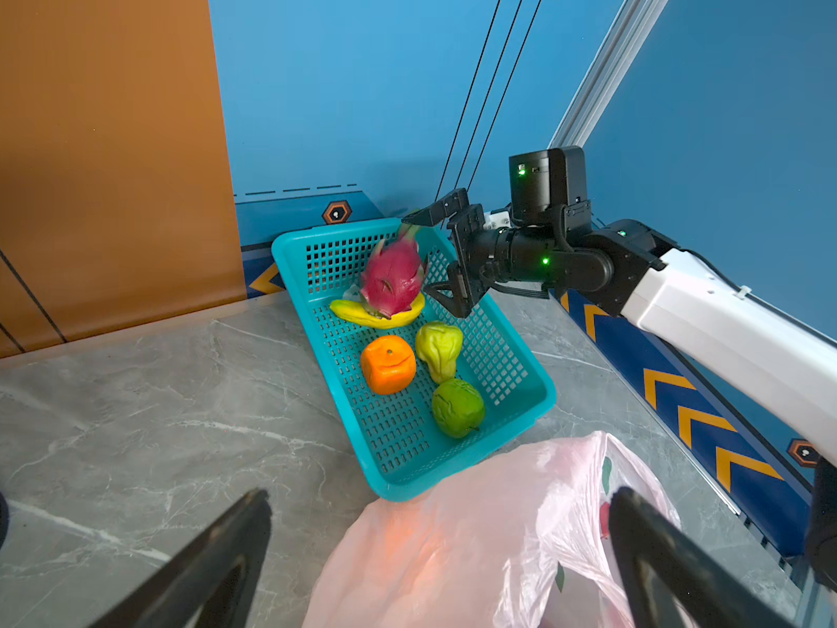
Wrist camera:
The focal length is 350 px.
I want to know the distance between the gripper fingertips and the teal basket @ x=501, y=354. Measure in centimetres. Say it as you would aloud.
forty-two centimetres
